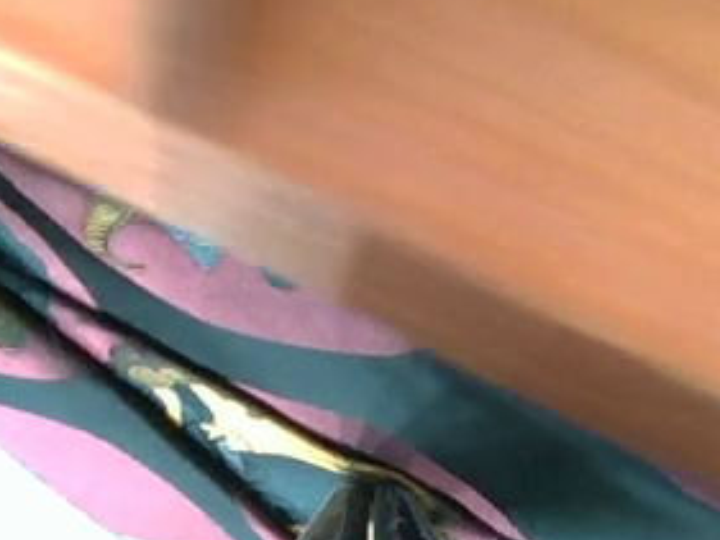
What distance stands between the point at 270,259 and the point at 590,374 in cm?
1.6

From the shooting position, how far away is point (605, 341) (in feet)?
0.144

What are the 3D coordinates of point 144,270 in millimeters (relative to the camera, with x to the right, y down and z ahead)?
(-26, 0, 124)

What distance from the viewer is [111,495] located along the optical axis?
15.8 centimetres

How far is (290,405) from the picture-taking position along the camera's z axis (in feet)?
0.419

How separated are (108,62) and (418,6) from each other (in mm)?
17

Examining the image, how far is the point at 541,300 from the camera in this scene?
4.4cm

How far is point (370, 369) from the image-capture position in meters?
0.119

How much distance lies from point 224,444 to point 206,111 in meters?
0.097

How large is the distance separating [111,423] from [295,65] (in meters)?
0.105

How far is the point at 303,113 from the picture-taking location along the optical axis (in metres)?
0.048

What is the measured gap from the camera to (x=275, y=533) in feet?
0.474

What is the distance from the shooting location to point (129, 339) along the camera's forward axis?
132mm

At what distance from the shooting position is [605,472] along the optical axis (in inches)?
4.52

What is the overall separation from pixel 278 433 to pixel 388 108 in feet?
0.289

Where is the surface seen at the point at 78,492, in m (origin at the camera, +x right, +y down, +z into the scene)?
(-0.046, 0.036, 0.163)

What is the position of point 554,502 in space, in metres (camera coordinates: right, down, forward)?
(0.024, 0.029, 0.120)
